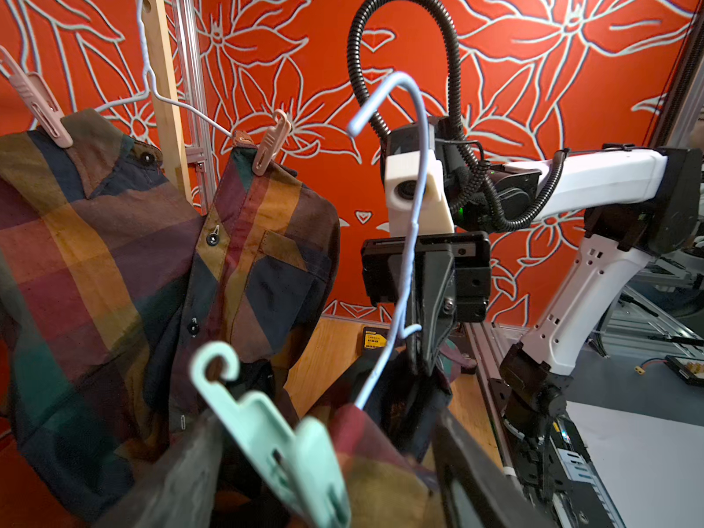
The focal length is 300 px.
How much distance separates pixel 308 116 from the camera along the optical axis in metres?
0.704

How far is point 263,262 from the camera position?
0.299 meters

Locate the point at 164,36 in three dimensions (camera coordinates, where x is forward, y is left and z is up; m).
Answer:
(0.272, 0.186, 0.211)

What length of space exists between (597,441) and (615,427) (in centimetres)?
6.0

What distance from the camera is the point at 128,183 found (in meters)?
0.277

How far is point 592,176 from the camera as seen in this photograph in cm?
34.2

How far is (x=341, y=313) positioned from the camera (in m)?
0.911

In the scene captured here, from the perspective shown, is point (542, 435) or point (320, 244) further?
point (542, 435)

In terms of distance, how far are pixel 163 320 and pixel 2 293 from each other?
0.410 ft

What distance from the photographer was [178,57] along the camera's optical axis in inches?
25.65

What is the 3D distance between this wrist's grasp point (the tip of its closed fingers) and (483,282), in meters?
0.186

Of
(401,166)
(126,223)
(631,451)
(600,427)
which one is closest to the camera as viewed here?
(401,166)

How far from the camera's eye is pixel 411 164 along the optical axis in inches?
7.28

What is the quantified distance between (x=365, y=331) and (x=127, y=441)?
19.58 inches

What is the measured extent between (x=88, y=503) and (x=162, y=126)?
1.184 feet

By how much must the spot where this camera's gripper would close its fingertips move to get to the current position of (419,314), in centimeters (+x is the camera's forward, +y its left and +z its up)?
(11.2, -5.3, 1.6)

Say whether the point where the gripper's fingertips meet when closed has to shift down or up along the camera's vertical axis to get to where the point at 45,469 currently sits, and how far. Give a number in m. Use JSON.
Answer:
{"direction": "down", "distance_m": 0.123}

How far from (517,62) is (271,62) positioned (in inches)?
20.71

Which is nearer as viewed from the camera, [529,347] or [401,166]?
[401,166]

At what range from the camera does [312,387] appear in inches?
23.69

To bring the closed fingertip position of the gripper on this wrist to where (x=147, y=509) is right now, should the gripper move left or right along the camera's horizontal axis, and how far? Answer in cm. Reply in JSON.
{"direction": "left", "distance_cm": 3.5}

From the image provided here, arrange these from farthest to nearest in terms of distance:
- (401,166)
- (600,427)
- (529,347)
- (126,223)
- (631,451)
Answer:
(600,427) > (631,451) > (529,347) > (126,223) > (401,166)

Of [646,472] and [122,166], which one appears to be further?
[646,472]

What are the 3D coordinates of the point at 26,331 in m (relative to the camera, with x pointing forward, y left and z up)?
(0.231, 0.277, -0.054)

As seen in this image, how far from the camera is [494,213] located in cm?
30.1

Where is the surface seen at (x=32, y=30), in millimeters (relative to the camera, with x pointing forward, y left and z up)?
(377, 457, 312)

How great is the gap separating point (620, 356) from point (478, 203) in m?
0.713
